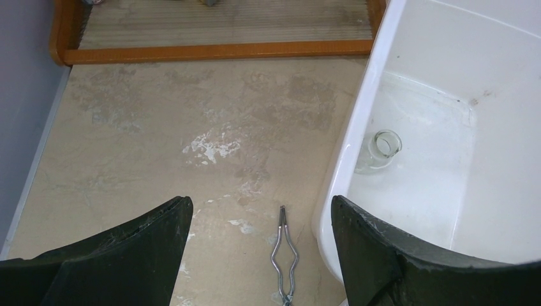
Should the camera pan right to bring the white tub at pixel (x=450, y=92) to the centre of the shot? yes
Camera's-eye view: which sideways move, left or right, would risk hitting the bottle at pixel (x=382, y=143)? right
